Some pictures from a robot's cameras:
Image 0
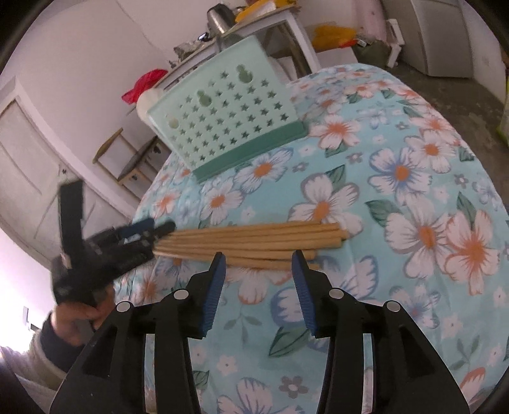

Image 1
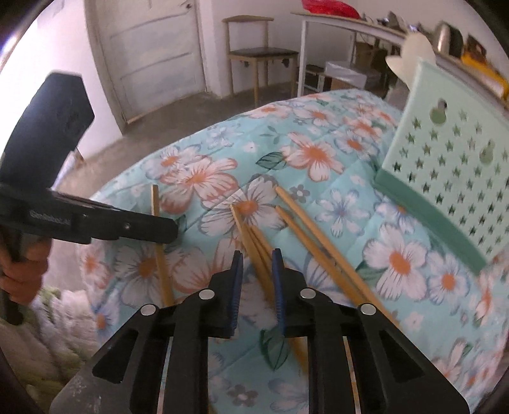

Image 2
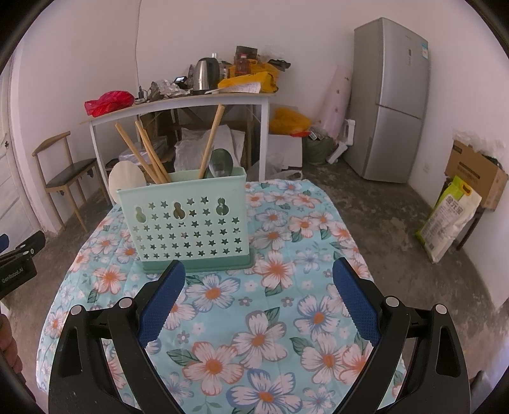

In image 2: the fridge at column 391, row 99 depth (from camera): 46.5 inches
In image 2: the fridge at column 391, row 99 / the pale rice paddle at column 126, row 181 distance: 72.3 inches
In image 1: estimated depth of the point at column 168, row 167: 6.9 inches
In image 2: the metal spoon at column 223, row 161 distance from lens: 9.8 inches
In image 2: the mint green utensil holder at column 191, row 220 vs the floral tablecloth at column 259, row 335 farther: The mint green utensil holder
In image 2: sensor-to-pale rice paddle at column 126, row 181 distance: 9.2 inches
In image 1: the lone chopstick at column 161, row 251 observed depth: 4.7 inches
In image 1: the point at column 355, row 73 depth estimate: 31.8 inches
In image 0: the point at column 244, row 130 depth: 9.2 inches
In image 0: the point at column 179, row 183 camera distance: 12.7 inches
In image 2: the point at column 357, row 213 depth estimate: 49.3 inches
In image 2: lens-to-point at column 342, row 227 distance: 15.3 inches
